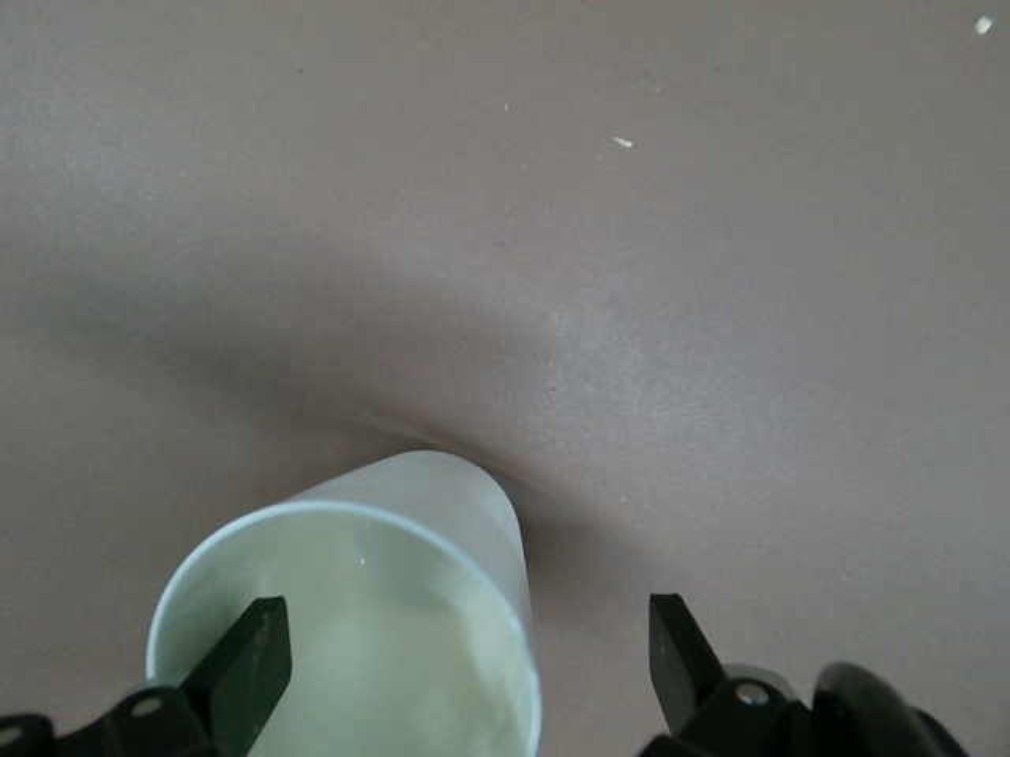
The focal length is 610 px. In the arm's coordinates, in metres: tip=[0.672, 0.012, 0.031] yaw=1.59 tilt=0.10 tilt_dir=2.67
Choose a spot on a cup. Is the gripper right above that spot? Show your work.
Cup: pixel (395, 560)
Where the gripper would land: (469, 566)
Offset right in the image ≈ -0.024 m
Offset up in the image ≈ 0.001 m
Image right, in the arm's axes = (cos(yaw), sin(yaw)) = (cos(1.59), sin(1.59)) = (-0.019, 1.000)
Image up, in the arm's axes = (-sin(yaw), cos(yaw)) = (-1.000, -0.019)
Move = offset right × image right + offset up × image up = -0.024 × (-0.019, 1.000) + 0.001 × (-1.000, -0.019) = (-0.001, -0.024) m
Target = tip + move = (0.672, 0.012) + (-0.001, -0.024) = (0.671, -0.012) m
Length of the move = √((-0.001)² + (-0.024)²) = 0.024 m
Lined up (within 0.02 m)? 0.024 ≥ 0.02, so no
